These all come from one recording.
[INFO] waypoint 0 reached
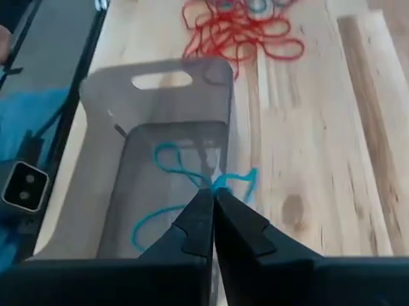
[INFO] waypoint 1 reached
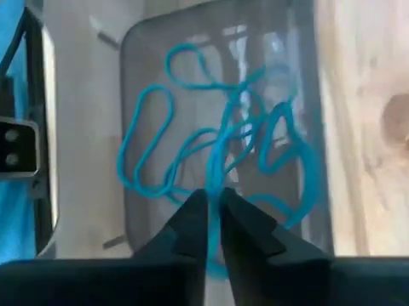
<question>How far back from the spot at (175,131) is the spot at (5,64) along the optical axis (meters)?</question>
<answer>0.031 metres</answer>
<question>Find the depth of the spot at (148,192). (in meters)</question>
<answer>0.191 metres</answer>
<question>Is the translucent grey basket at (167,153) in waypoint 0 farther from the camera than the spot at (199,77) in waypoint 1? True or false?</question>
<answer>True</answer>
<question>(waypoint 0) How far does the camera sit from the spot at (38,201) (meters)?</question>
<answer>0.273 metres</answer>
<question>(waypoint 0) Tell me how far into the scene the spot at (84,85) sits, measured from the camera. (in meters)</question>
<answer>0.242 metres</answer>
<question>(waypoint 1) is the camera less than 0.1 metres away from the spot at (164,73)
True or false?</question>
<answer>False</answer>
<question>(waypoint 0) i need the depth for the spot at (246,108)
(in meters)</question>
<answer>0.287 metres</answer>
